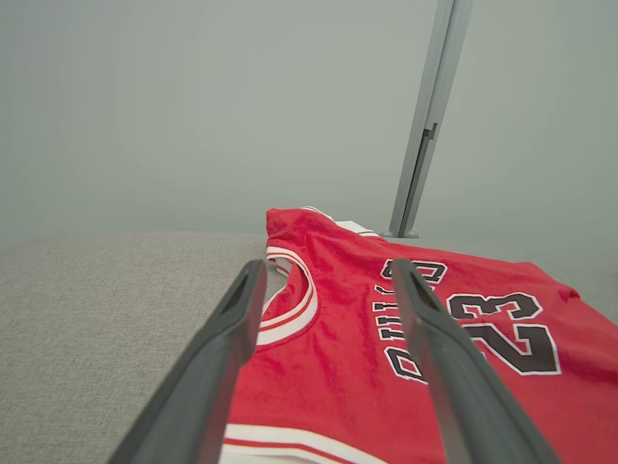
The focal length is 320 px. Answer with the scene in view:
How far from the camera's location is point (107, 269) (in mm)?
350

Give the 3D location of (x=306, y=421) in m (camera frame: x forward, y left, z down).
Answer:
(0.199, 0.002, 0.118)

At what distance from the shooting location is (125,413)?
8.20 inches

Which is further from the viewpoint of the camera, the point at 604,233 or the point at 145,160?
the point at 604,233

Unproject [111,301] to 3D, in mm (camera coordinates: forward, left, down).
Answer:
(301, 178, 64)

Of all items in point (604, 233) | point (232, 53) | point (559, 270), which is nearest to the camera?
point (559, 270)

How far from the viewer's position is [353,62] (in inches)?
23.11

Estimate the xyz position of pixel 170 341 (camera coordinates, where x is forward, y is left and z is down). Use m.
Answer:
(0.259, 0.108, 0.086)

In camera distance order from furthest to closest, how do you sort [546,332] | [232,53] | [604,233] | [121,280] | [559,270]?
[604,233]
[232,53]
[559,270]
[121,280]
[546,332]

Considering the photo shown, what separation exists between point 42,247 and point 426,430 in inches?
17.99

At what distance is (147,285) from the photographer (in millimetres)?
325

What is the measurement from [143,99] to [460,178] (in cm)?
68.1

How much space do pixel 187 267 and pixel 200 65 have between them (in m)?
0.398

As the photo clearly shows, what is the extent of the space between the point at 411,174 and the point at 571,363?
1.757ft

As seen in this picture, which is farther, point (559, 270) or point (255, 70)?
point (255, 70)

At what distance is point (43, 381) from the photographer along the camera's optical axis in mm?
225

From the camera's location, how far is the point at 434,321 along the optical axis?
0.245ft

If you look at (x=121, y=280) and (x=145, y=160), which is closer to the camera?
(x=121, y=280)

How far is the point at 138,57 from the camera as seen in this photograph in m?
0.552

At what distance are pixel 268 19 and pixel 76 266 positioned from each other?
48.1 centimetres

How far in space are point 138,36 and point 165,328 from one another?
51.6cm

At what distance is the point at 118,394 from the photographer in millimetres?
219

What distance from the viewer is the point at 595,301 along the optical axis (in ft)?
1.131
